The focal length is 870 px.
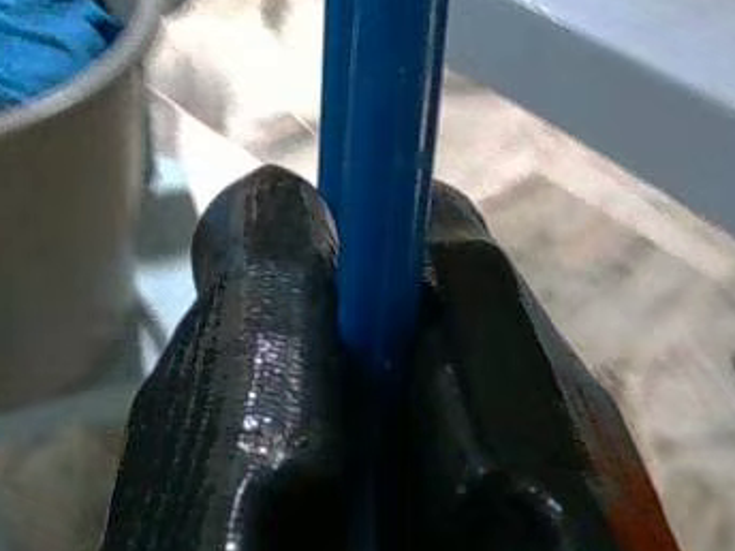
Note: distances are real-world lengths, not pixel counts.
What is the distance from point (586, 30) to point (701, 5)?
54 mm

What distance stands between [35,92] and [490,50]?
36.4 centimetres

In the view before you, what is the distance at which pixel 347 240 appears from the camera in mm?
67

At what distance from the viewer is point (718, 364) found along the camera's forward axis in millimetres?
1136

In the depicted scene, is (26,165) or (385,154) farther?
(26,165)

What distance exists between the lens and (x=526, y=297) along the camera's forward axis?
76 millimetres

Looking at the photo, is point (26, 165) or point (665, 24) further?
point (26, 165)

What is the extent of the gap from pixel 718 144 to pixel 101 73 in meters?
0.353

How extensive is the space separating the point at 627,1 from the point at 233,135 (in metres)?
1.097

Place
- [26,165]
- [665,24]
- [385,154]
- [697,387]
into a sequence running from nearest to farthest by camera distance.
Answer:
[385,154], [665,24], [26,165], [697,387]

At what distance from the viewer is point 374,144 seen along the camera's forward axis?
0.212ft

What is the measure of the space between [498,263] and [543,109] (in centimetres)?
25.4

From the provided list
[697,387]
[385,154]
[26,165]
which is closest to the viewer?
[385,154]

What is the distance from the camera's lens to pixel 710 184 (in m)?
0.284

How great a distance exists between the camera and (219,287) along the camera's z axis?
7.0 centimetres

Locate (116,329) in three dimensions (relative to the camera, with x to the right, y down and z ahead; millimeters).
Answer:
(-208, 45, 707)

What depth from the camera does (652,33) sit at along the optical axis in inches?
11.75

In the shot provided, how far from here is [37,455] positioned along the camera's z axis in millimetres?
956

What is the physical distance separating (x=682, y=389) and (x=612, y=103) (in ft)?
2.885

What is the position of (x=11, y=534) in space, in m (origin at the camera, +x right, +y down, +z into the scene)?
(-0.365, 0.265, 0.889)

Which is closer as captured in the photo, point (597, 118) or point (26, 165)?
point (597, 118)

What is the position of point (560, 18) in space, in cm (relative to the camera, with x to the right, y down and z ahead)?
(6.6, -8.8, 29.9)

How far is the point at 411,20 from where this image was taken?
0.206 ft
